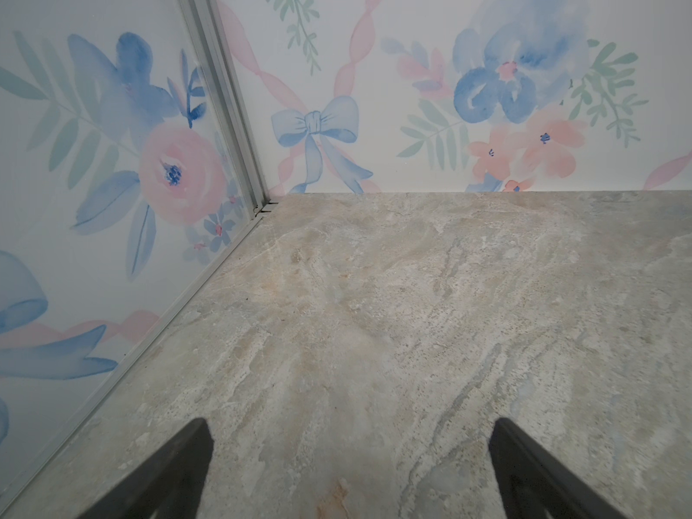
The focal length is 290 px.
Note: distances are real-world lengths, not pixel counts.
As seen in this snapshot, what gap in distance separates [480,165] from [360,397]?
36.3cm

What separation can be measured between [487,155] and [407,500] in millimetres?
407

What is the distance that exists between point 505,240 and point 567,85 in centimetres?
20.8

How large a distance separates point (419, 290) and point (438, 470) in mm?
143

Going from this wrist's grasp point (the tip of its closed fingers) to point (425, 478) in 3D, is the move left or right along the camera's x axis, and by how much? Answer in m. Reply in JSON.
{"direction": "right", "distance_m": 0.041}

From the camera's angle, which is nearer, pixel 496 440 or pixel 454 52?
pixel 496 440

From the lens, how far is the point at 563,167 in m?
0.40

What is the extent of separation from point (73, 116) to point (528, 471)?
385mm

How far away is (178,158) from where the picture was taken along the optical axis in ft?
1.23

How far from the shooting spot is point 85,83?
0.897 feet

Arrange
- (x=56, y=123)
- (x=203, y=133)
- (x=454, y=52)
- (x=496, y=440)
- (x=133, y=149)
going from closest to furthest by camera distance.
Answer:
(x=496, y=440) → (x=56, y=123) → (x=133, y=149) → (x=454, y=52) → (x=203, y=133)

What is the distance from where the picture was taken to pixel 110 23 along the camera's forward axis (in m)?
0.29

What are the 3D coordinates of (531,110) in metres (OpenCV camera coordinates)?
(0.243, -0.181, 0.375)

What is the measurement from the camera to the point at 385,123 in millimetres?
424

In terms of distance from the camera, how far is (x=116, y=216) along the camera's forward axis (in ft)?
0.99

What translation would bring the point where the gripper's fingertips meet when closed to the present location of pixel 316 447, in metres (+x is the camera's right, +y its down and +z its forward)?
(-0.021, 0.057, 0.085)

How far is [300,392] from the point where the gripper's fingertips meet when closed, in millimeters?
126

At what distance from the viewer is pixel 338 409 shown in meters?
0.20

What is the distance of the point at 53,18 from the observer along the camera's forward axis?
24.9cm

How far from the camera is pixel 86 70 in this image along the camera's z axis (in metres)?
0.27

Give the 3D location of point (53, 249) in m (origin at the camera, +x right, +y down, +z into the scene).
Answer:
(-0.244, -0.008, 0.251)

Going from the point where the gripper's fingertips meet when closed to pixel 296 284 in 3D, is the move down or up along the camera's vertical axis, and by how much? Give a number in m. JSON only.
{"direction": "up", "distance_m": 0.027}

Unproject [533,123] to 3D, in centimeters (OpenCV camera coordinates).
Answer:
(25.0, -16.9, 38.1)

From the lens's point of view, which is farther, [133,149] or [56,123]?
[133,149]

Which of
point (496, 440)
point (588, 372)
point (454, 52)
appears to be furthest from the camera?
point (454, 52)

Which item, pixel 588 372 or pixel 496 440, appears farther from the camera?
pixel 588 372

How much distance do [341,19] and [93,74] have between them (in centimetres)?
27.7
